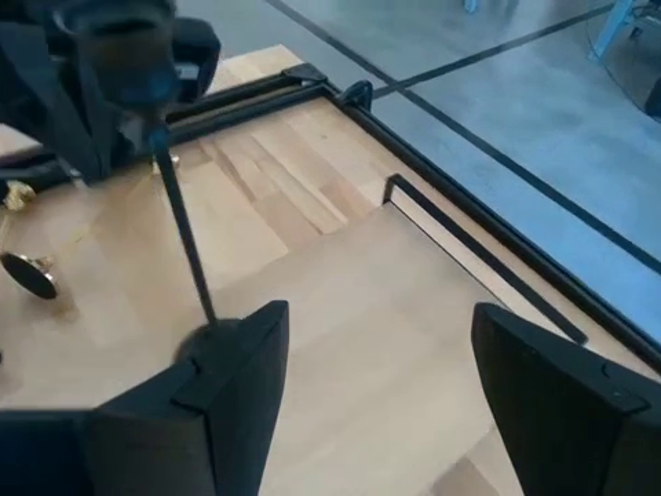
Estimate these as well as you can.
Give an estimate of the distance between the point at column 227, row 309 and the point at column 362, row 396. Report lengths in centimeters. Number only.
11.8
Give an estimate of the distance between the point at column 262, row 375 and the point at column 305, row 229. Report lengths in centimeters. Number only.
50.8
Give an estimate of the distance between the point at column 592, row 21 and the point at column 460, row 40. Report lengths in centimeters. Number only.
120.6
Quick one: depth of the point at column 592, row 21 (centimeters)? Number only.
320.3
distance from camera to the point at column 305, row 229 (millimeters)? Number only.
589
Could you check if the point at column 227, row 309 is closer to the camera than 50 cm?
Yep.
